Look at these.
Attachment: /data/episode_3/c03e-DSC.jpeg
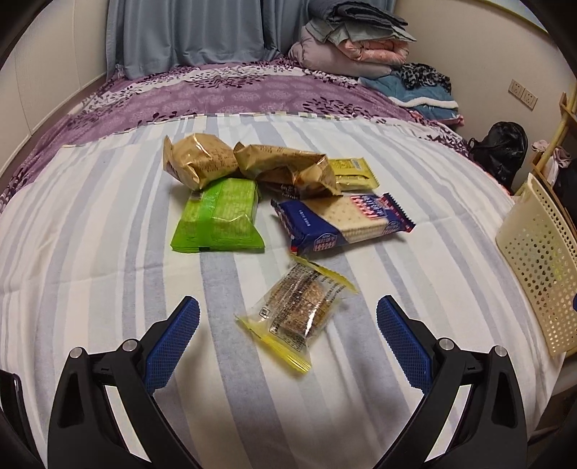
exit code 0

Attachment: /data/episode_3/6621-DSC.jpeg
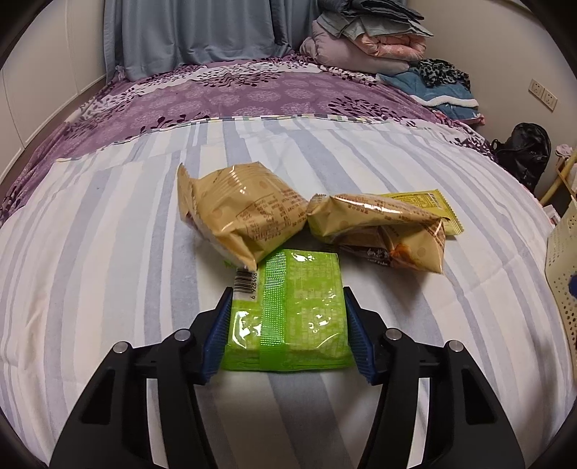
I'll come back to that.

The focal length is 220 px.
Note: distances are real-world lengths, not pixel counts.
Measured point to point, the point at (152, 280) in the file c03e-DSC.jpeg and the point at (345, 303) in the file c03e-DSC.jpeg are 14.9 cm apart.
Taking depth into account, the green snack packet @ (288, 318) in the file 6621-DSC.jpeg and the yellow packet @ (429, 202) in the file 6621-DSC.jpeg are 16.7 cm apart.
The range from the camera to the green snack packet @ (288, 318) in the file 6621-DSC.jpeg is 9.7 cm.
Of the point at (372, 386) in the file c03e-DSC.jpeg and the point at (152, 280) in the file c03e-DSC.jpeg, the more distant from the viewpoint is the point at (152, 280) in the file c03e-DSC.jpeg.
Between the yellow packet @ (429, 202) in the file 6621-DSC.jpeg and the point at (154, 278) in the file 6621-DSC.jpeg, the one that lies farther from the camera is the yellow packet @ (429, 202) in the file 6621-DSC.jpeg.
